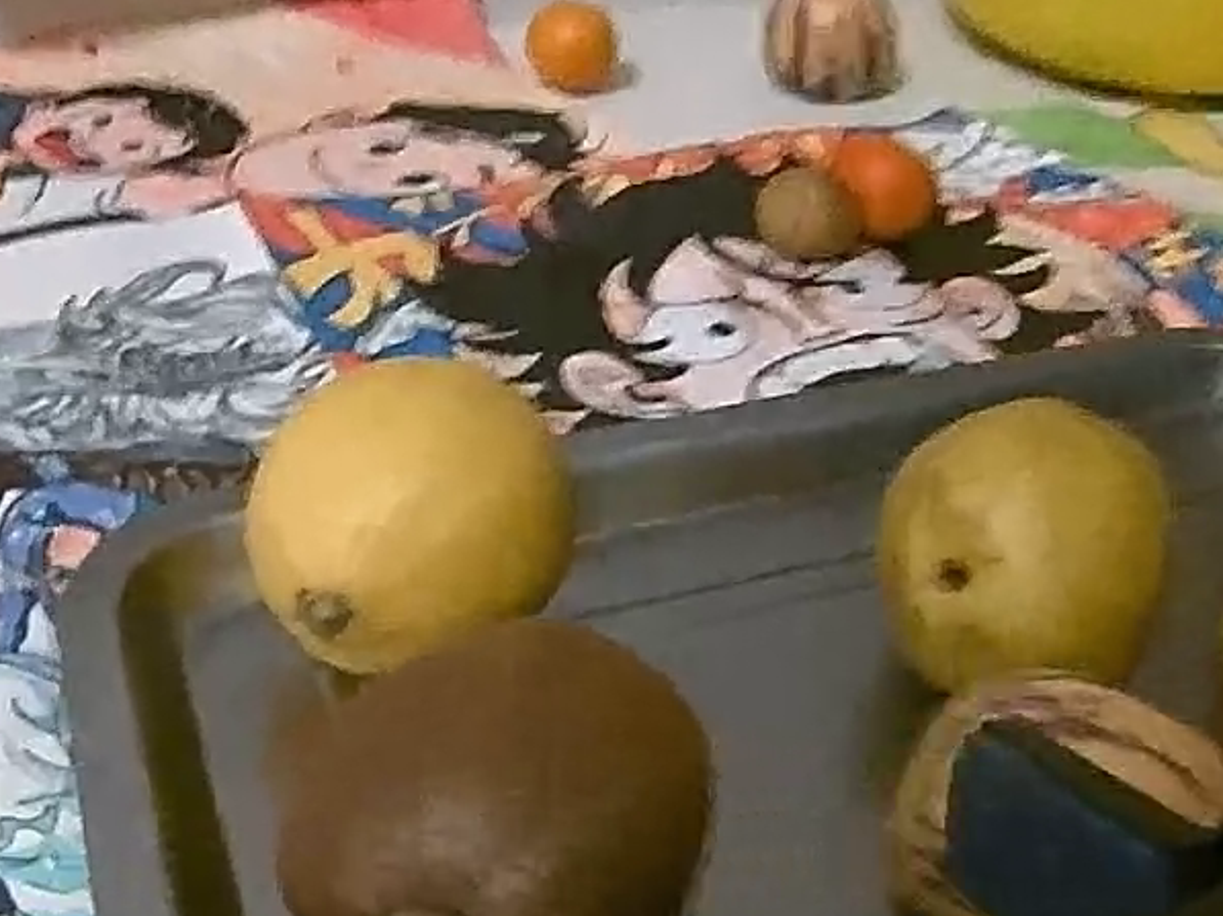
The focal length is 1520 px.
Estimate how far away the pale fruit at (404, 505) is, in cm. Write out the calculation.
True span ≈ 5.6 cm
Edge pixels: (250, 567), (557, 445)
Span in pixels = √((557 - 250)² + (567 - 445)²) = 330 px
Depth = focal length · true span / span in pixels = 1520 · 5.6 / 330 = 25.8 cm
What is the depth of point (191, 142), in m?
0.495
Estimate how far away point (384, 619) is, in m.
0.241
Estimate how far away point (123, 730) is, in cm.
23.6
